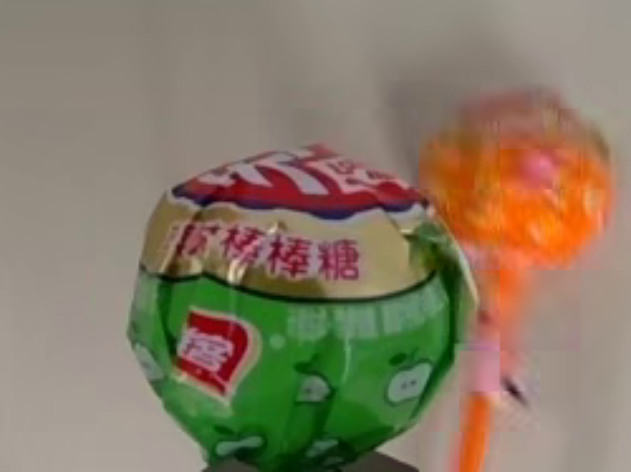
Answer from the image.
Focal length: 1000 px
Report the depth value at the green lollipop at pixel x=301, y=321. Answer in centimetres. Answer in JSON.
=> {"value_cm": 7.8}
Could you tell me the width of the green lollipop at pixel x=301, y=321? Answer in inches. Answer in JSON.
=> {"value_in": 1.1}
